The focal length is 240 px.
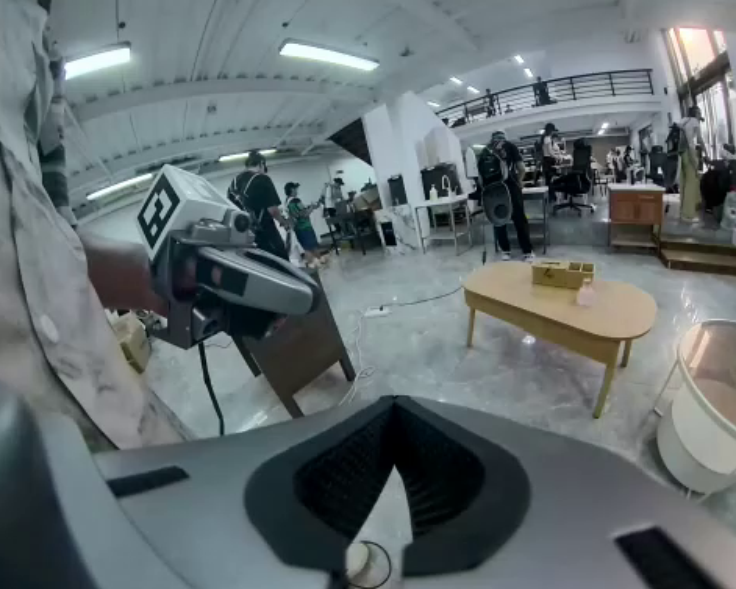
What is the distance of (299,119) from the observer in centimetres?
369.0

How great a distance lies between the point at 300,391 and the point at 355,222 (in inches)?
149.23

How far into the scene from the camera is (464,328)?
1.701m

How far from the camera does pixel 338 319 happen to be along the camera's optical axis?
2432 mm

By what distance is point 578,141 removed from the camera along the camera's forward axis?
2.427 meters

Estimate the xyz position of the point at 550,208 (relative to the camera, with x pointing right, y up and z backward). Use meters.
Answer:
(2.995, 1.422, -3.092)

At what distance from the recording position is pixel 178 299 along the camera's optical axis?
0.197 m

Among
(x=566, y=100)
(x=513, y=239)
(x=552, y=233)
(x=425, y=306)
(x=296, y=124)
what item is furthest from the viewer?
(x=566, y=100)

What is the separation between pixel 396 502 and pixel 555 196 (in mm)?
5037

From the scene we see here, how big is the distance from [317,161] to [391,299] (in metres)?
5.597

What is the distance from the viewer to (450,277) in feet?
8.709

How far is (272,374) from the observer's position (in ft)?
3.785

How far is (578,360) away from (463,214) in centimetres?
331.8

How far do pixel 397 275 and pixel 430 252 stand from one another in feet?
3.305

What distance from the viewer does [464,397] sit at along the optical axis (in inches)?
45.60

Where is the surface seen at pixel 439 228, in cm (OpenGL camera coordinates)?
(129.4, 119.8, -406.5)

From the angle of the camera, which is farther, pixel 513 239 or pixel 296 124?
pixel 296 124

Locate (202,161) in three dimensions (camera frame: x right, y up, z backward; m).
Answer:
(-3.561, 2.729, -4.124)

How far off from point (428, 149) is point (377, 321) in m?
4.517

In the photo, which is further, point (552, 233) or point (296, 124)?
point (296, 124)

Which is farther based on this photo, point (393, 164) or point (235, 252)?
point (393, 164)

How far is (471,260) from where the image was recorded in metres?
2.981

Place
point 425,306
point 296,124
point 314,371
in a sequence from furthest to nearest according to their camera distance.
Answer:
point 296,124 → point 425,306 → point 314,371
